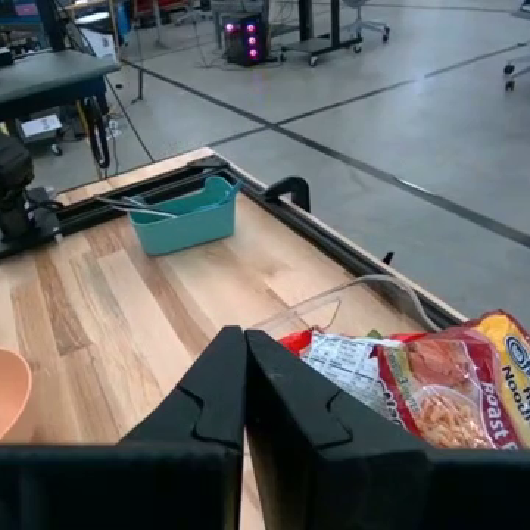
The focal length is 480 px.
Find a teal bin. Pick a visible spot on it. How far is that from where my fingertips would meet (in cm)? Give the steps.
Where the fingertips would meet: pixel (247, 348), depth ≈ 10.9 cm
Teal bin: pixel (202, 225), depth ≈ 68.0 cm
Ahead = object depth - fingertip depth = 68.0 - 10.9 = 57.1 cm
Right of the fingertips ≈ -0.9 cm
Down from the fingertips ≈ -7.7 cm
Total distance = √(ahead² + right² + down²) = √(57.1² + (-0.9)² + (-7.7)²) = 57.6 cm
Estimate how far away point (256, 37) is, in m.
4.840
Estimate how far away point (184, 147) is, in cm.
341.3
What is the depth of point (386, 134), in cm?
308.2
